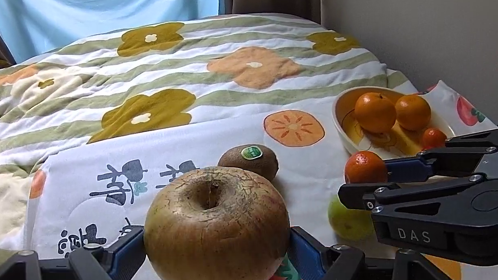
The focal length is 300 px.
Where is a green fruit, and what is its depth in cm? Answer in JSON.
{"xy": [352, 224], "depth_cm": 25.2}
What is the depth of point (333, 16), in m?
1.339
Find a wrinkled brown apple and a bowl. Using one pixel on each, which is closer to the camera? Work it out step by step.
Wrinkled brown apple: at (216, 237), depth ≈ 11.6 cm
Bowl: at (395, 143), depth ≈ 36.5 cm
Depths: 11.6 < 36.5
Answer: wrinkled brown apple
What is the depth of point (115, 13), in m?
1.369
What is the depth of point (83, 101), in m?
0.842
